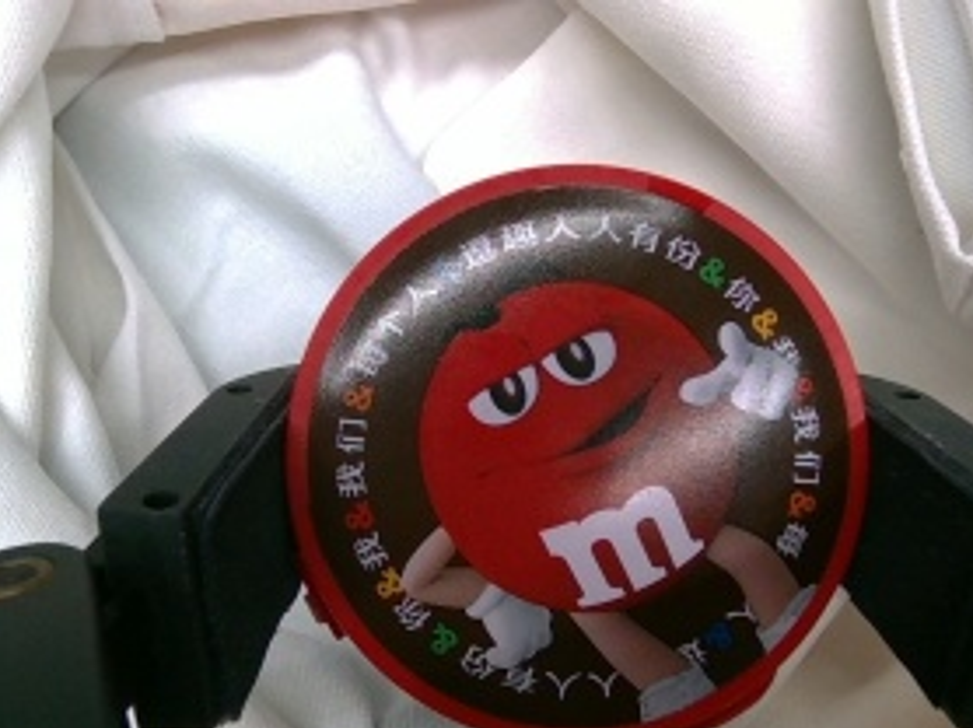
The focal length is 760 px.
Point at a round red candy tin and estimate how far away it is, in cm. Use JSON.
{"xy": [579, 414], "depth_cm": 7.5}
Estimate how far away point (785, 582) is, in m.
0.076
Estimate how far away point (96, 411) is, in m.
0.147
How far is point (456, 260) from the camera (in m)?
0.076
